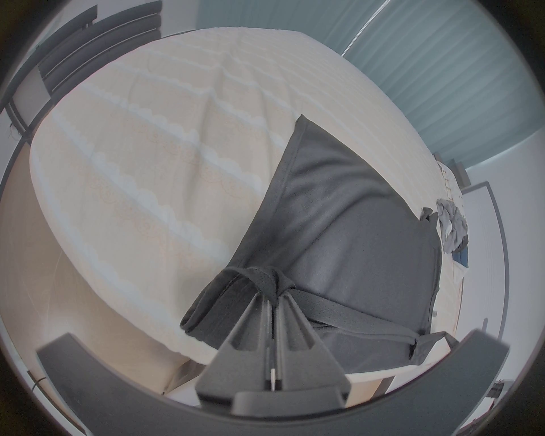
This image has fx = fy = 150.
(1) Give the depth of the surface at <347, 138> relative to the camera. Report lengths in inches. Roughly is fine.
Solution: Roughly 9 inches from the viewpoint.
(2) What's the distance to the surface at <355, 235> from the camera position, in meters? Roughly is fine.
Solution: The depth is 0.18 meters.
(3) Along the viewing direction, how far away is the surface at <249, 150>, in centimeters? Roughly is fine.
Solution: Roughly 16 centimeters.
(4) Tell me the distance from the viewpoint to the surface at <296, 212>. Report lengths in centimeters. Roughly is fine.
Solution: Depth: 15 centimeters.
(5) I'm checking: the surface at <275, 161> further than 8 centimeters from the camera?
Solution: Yes
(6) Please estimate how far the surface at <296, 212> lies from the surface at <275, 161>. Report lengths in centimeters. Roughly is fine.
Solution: About 7 centimeters apart.
